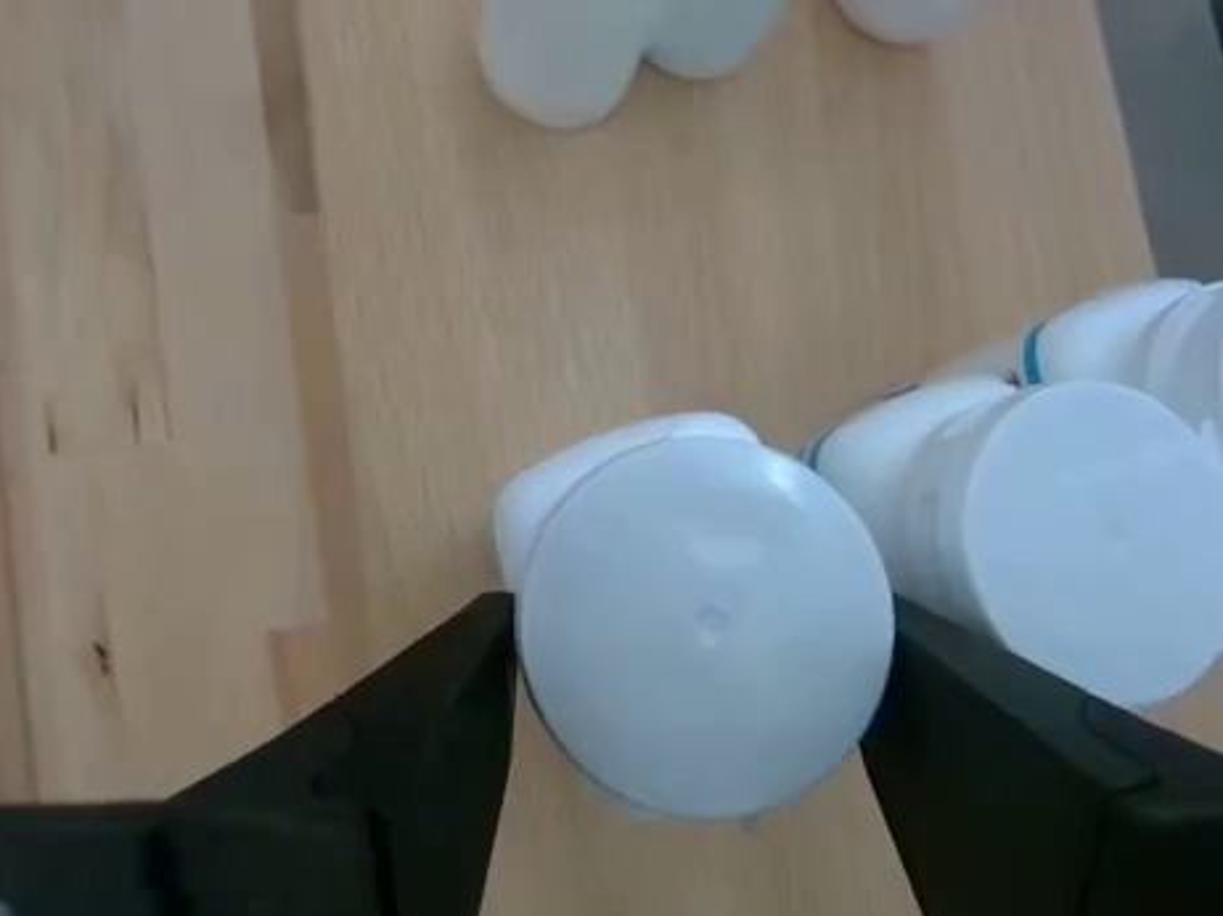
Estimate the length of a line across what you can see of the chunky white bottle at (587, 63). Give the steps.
True span ≈ 5.5 cm
Opposite edges: (483, 63), (739, 63)
Span in pixels = 739 − 483 = 256 px
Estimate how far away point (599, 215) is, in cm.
18.5
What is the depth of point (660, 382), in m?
0.182
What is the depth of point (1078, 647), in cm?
9.8
